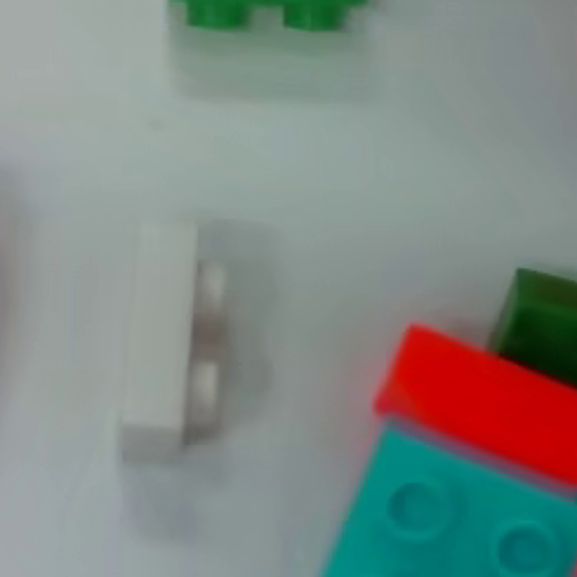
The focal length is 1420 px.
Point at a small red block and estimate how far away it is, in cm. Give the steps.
Pixel: (469, 396)
Endpoints: (477, 448), (509, 364)
Size in the image = √((509 - 477)² + (448 - 364)²) = 90 px
Physical size ≈ 1.3 cm
Depth = focal length · physical size / size in the image = 1420 · 1.3 / 90 = 20.5 cm
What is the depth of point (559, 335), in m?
0.210
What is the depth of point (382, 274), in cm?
22.4
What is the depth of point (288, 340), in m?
0.219
